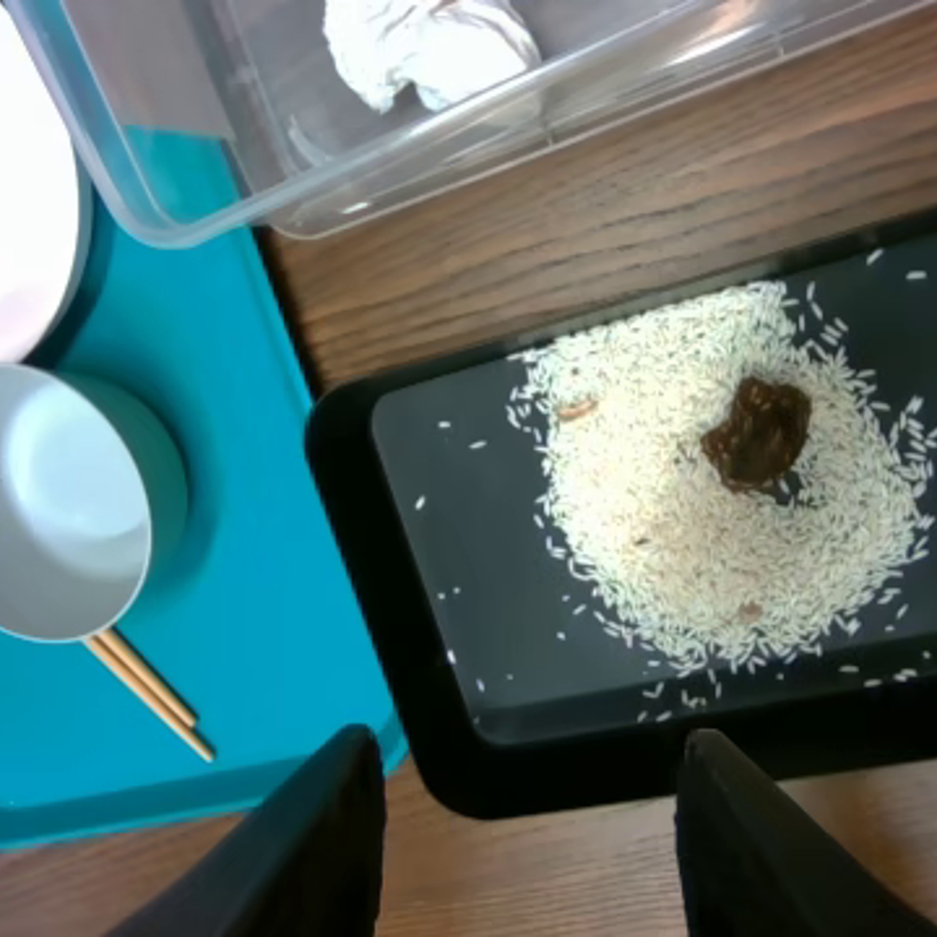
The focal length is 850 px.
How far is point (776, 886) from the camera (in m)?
0.061
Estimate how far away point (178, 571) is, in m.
0.393
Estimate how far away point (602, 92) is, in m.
0.298
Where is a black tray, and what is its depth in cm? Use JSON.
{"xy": [524, 704], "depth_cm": 37.1}
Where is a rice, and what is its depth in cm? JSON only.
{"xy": [789, 560], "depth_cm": 32.8}
